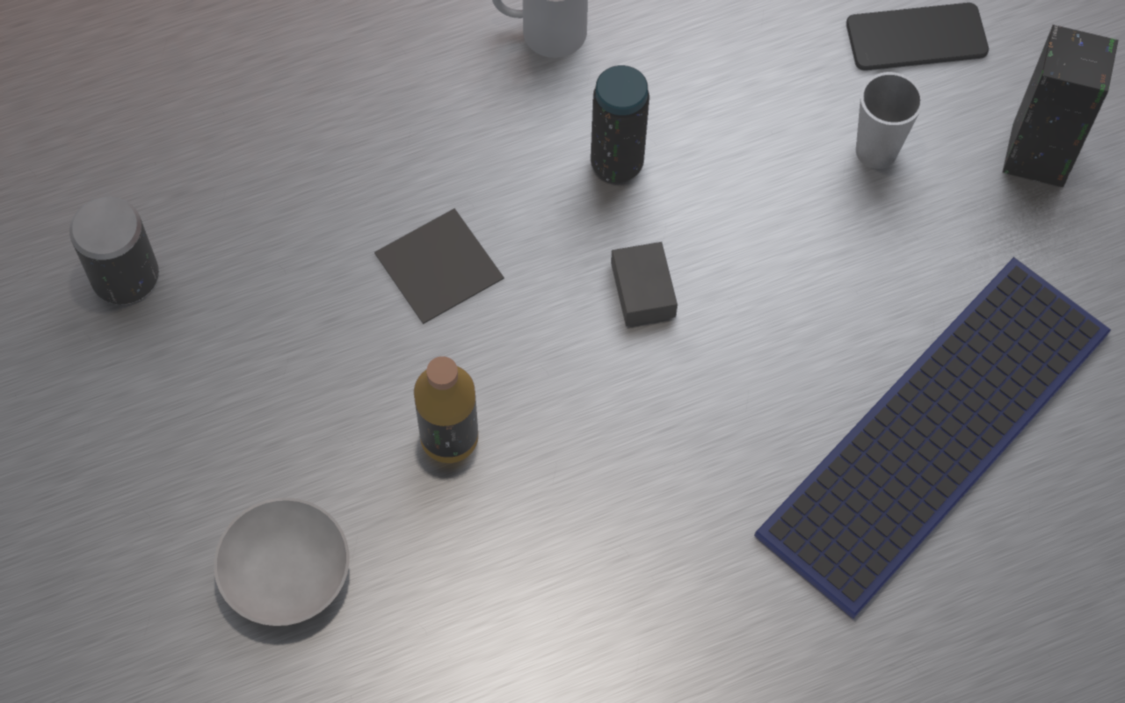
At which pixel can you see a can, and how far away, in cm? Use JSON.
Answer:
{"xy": [114, 250], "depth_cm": 199.2}

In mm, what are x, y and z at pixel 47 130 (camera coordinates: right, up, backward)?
(-577, 248, -2182)

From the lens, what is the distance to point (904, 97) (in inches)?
83.34

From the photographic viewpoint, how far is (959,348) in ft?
6.74

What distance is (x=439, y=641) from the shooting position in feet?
6.32

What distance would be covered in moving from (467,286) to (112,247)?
37.4cm

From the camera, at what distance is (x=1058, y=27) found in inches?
79.58

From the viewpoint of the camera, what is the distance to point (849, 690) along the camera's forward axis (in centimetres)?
191.0

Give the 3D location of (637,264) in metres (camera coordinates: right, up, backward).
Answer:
(0.080, 0.094, -2.080)

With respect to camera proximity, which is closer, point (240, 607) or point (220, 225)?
point (240, 607)

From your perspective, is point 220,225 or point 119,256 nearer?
point 119,256

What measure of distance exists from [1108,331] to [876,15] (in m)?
0.46

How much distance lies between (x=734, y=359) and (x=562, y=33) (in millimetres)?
428

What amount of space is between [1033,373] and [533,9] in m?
0.67

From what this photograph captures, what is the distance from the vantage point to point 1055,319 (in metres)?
2.07

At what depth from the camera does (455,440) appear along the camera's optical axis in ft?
6.43

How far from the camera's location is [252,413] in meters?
2.03
